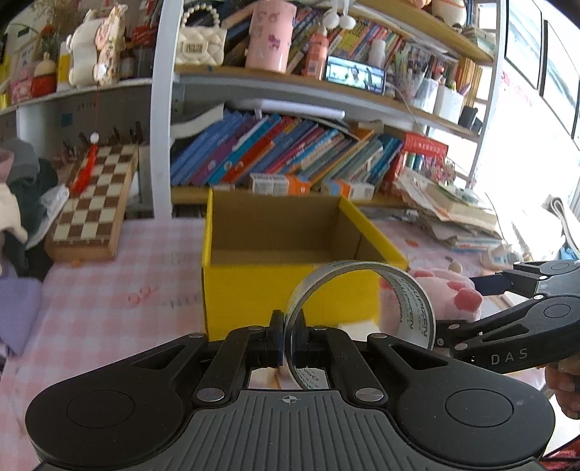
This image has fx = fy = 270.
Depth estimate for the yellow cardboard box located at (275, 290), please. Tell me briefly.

Depth: 271 millimetres.

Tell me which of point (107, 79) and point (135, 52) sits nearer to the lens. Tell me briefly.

Going with point (107, 79).

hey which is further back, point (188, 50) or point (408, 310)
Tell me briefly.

point (188, 50)

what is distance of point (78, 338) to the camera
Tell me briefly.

Roughly 254 millimetres from the viewpoint.

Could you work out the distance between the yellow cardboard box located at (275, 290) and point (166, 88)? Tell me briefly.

Estimated: 429 millimetres.

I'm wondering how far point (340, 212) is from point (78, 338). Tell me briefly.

Just about 462 millimetres.

